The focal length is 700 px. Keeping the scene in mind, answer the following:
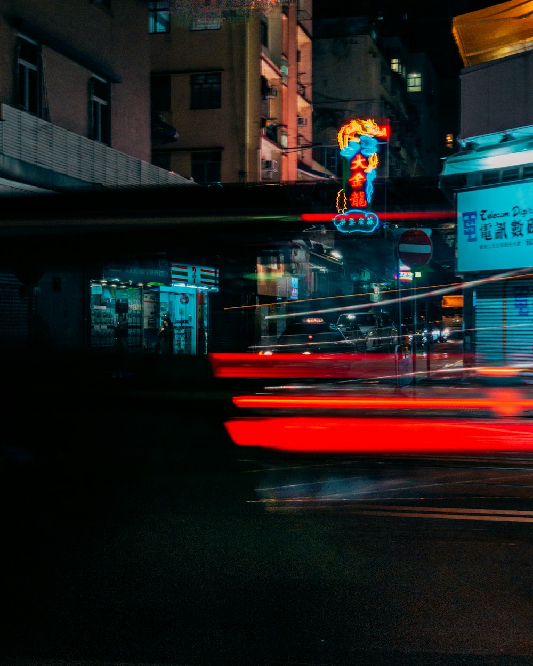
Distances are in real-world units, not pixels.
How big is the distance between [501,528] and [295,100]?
33.7m

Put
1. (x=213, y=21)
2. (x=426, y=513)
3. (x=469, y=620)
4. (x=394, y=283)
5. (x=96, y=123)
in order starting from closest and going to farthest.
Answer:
(x=469, y=620) < (x=426, y=513) < (x=394, y=283) < (x=96, y=123) < (x=213, y=21)

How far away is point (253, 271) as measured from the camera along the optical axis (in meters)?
8.48

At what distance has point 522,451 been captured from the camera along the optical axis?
9375 millimetres

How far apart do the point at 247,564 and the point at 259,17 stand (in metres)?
31.1

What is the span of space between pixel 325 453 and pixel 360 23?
4176 centimetres

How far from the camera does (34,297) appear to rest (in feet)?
28.6

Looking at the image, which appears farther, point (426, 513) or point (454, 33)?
point (454, 33)

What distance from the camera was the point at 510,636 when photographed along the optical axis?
373 centimetres

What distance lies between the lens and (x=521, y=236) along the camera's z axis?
1758cm

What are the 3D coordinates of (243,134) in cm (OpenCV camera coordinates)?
(-98, -859, 3038)

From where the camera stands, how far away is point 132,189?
8.21m

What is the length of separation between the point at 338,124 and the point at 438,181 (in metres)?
29.0

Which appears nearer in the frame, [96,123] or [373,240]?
[373,240]

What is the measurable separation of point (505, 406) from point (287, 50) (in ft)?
93.9

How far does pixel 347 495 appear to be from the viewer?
6.97 m

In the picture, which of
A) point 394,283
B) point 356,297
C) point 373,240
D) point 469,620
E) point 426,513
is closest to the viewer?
point 469,620

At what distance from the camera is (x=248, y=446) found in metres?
10.1

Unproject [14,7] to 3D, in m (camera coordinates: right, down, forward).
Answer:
(-5.83, -7.51, 16.22)

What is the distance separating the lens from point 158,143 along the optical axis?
93.6 feet

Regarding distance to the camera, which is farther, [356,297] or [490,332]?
[490,332]

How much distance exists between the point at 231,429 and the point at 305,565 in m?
6.22

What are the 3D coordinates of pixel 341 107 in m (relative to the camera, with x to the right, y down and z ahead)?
(4.78, -14.41, 44.84)
